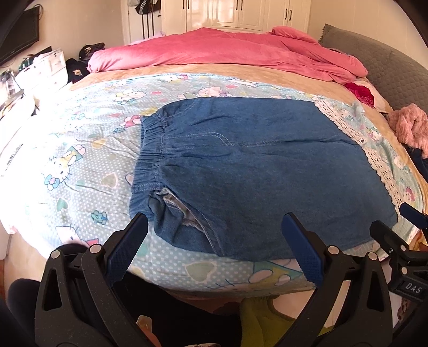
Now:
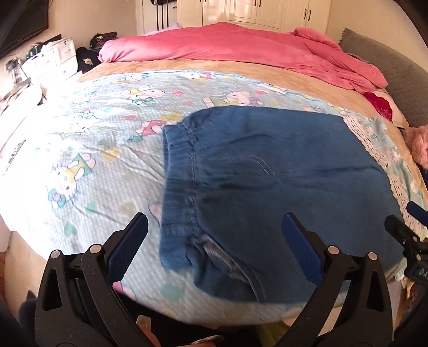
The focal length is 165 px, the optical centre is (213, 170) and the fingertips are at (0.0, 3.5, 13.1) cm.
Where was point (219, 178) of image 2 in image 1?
[182, 150]
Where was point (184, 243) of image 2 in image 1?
[147, 195]
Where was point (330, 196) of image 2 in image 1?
[290, 161]
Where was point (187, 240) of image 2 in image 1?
[150, 193]
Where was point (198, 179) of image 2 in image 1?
[165, 151]
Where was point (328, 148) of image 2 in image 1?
[292, 125]
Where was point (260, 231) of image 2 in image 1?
[215, 188]
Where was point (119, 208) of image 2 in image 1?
[102, 181]
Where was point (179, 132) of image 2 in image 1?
[153, 120]
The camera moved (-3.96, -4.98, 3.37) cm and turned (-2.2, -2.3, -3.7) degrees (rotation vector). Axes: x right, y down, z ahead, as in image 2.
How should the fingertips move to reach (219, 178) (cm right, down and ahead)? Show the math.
In image 1: (182, 150)
Lens distortion: small
Corrected for the turn = (182, 150) rotated by (2.2, 2.3, 3.7) degrees = (190, 142)
Parallax in y = 142 - 178 = -36 px
Pixels from centre = 142 - 170 = -28 px
Depth = (focal length * move down - pixels from centre * move ahead) / parallax = (165 * (-4.98) - (-28) * 3.37) / (-36) = (-821.7 - (-94.36)) / (-36) = -727.34 / (-36) = 20.2 cm
Right of the camera = (x - centre x) * depth / focal length = (219 - 213) * 20.2 / 165 = 0.7 cm
Down from the camera = (y - centre y) * depth / focal length = (178 - 170) * 20.2 / 165 = 1.0 cm
From the fingertips = (right, down, depth) - fingertips = (0.7, 1.0, 20.2) - (0.0, 3.5, 13.1) = (0.7, -2.5, 7.1) cm
Between the fingers? no
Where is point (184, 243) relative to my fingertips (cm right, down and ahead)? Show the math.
In image 1: (147, 195)
Lens distortion: too large to triangulate
Depth ≈ 13.9 cm
Right of the camera ≈ -2.7 cm
Down from the camera ≈ 6.7 cm
From the fingertips = (right, down, depth) - fingertips = (-2.7, 6.7, 13.9) - (0.0, 3.5, 13.1) = (-2.7, 3.2, 0.8) cm
Between the fingers? no
